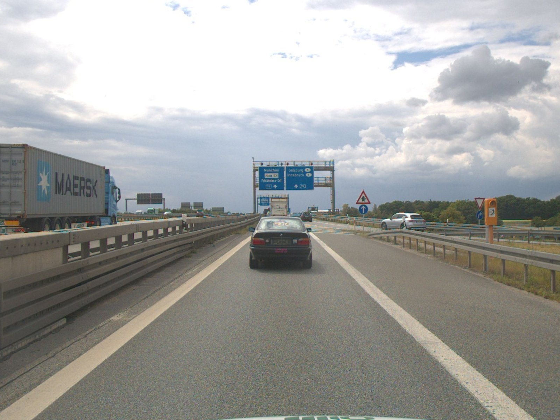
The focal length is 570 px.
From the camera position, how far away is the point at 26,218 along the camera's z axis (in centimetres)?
2357

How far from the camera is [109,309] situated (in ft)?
28.7

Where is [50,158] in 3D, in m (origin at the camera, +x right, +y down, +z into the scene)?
(-10.43, -2.25, 26.04)

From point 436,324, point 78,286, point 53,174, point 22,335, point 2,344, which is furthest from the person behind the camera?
point 53,174

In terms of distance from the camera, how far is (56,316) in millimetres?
7186

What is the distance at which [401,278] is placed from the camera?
12708 millimetres

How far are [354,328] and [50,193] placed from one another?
21914 millimetres

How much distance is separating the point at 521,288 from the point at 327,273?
14.6 ft

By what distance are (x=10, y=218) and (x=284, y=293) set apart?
1554cm

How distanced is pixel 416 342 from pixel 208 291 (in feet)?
16.8

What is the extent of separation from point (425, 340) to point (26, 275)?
4.69m

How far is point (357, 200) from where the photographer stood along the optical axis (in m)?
43.4

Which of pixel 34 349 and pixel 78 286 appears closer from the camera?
pixel 34 349

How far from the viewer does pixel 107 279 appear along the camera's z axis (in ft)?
30.4

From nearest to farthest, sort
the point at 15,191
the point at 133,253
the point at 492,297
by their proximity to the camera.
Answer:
1. the point at 492,297
2. the point at 133,253
3. the point at 15,191

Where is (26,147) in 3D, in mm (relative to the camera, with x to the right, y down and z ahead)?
(-10316, -2434, 23346)

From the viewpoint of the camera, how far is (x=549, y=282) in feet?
38.5

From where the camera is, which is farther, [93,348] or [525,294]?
[525,294]

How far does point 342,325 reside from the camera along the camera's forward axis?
7.59 meters

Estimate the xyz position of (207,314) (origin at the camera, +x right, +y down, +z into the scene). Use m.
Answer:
(-1.07, 1.47, 8.34)

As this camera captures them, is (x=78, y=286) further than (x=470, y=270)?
No

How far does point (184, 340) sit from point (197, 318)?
1.33m

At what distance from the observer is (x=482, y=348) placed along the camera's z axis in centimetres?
623
